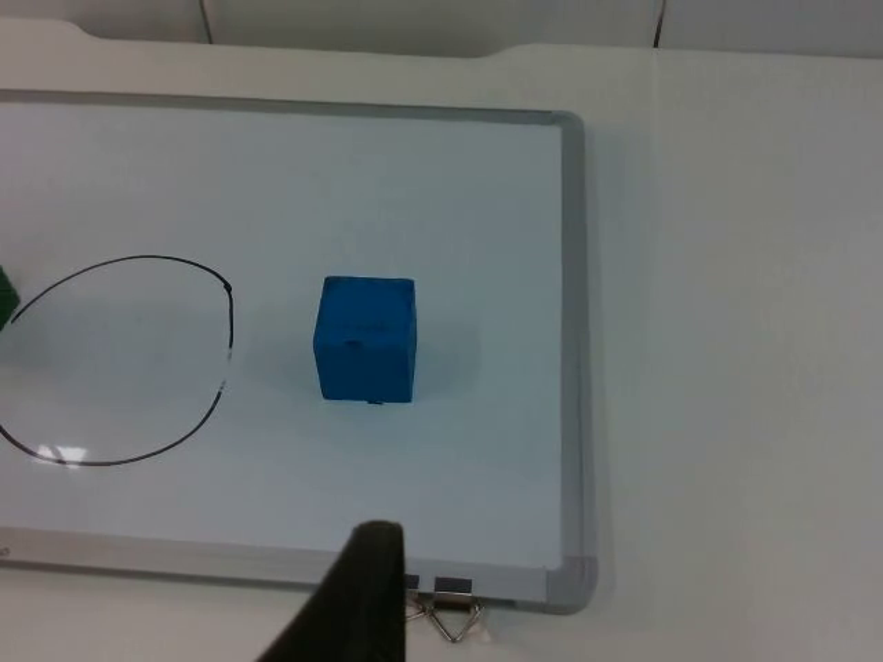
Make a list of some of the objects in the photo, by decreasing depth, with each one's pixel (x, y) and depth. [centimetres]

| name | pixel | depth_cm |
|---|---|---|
| whiteboard | [167, 265] | 54.0 |
| blue cube | [364, 338] | 42.7 |
| metal binder clip | [450, 593] | 38.9 |

